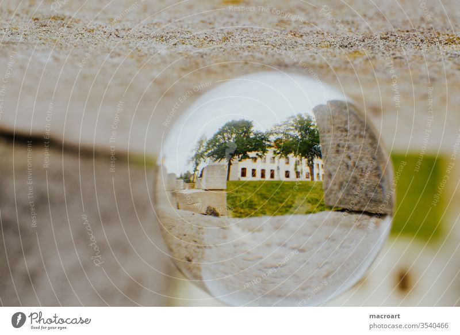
the surface at <393, 140> → the glass sphere at <274, 191> length: 84 millimeters
the glass sphere depth (from camera): 139 millimeters
the surface at <50, 75>/the surface at <223, 159> farther from lens: the surface at <50, 75>
